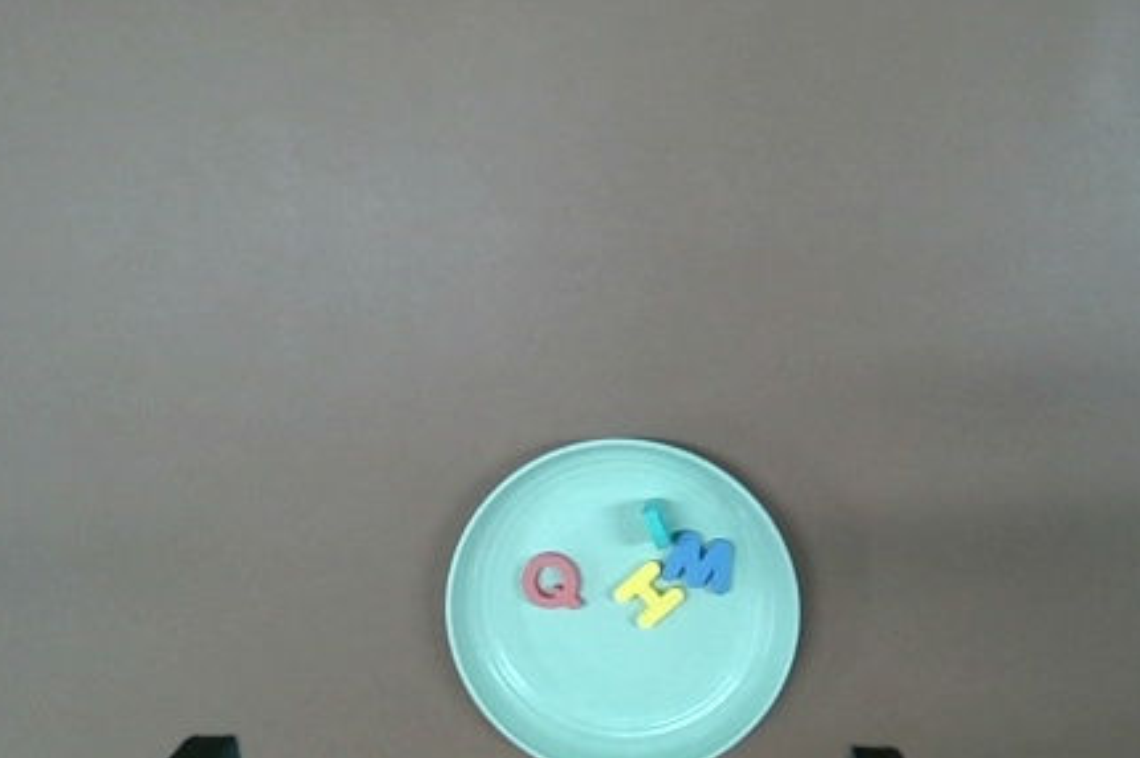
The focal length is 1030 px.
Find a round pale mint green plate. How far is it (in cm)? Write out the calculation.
Position in the image: (616, 701)
Edge pixels: (446, 610), (799, 610)
Apparent span = 799 - 446 = 353 px
True span: about 20.1 cm
Depth = focal length * true span / apparent span = 1030 * 20.1 / 353 = 58.6 cm
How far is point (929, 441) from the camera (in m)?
0.585
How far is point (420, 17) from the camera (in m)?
0.576
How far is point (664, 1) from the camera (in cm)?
56.8
